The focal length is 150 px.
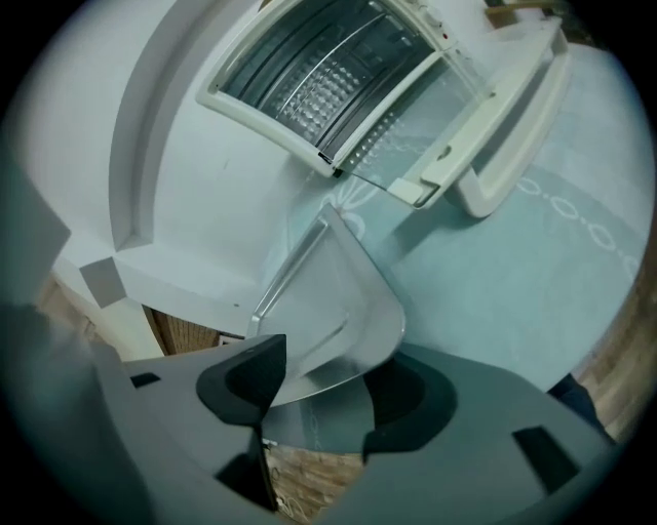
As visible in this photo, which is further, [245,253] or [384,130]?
[245,253]

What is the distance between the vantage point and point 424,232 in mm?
97

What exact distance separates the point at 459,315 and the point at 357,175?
0.671ft

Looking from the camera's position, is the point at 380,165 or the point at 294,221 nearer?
the point at 380,165

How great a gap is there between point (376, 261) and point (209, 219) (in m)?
0.743

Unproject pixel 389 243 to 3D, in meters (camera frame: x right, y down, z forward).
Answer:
(0.050, -0.014, 0.119)

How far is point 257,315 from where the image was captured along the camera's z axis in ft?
0.950

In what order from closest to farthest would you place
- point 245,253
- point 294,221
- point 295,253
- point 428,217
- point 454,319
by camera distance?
1. point 454,319
2. point 428,217
3. point 295,253
4. point 294,221
5. point 245,253

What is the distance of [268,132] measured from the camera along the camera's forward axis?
0.561 ft

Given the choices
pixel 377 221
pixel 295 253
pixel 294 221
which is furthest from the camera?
pixel 294 221

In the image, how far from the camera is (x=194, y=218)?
1.827 feet

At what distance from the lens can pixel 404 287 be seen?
0.095 metres

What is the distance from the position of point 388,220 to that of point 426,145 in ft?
0.303

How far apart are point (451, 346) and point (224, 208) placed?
0.752m

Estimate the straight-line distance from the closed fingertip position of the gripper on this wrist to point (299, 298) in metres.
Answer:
0.100

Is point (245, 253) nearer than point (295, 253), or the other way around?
point (295, 253)

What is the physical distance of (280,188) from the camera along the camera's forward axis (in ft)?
1.833

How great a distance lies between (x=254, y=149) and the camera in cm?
44.6

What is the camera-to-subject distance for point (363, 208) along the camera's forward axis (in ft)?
0.540

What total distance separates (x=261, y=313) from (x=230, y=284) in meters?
0.643

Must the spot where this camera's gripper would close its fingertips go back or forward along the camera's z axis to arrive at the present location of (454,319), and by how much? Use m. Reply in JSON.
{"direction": "back", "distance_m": 0.042}

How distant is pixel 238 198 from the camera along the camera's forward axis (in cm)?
55.1

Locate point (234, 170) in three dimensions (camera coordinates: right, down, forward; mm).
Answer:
(-343, -332, 478)

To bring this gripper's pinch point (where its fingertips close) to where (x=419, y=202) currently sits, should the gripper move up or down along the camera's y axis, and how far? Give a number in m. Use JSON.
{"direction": "up", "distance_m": 0.076}

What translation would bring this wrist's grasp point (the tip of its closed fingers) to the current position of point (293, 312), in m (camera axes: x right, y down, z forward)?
(-0.039, 0.017, 0.094)

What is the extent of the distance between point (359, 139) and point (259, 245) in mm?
654

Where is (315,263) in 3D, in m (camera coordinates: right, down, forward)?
(-0.015, 0.004, 0.204)
